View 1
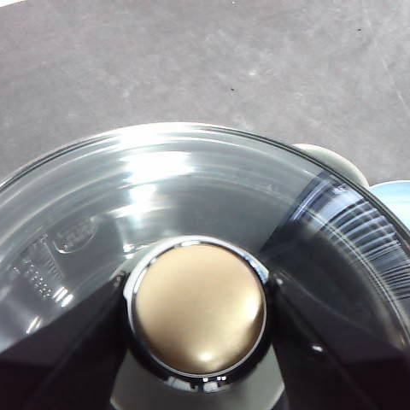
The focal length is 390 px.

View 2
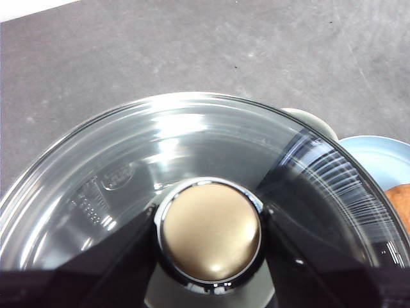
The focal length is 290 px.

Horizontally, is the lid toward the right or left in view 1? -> left
